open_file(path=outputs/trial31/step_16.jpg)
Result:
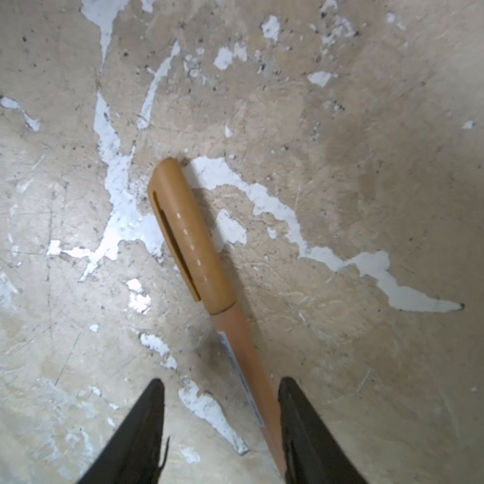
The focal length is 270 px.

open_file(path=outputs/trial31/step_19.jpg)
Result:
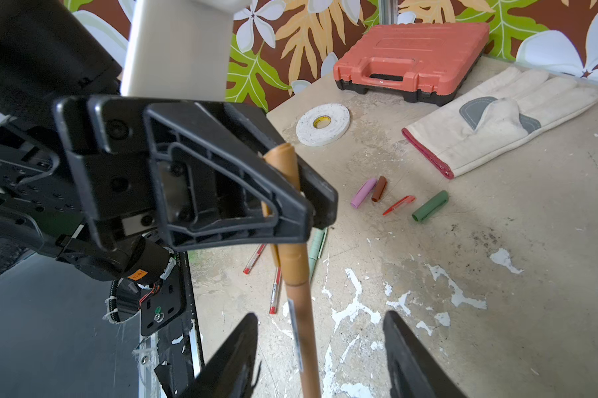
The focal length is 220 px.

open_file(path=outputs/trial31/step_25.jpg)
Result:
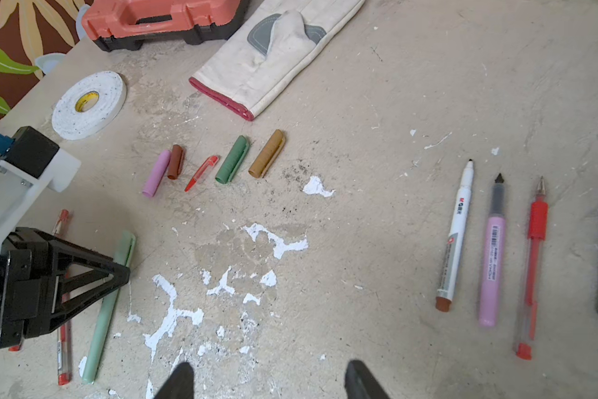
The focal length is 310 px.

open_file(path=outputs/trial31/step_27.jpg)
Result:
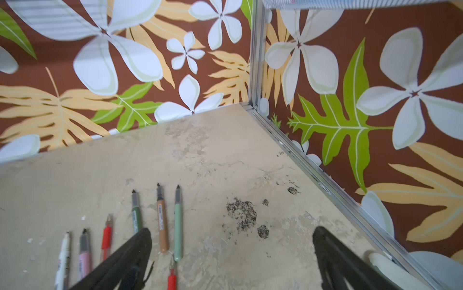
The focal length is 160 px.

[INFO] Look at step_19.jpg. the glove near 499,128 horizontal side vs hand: right
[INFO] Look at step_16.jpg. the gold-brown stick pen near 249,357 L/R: right
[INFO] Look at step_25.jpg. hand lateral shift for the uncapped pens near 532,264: 0.20 metres right
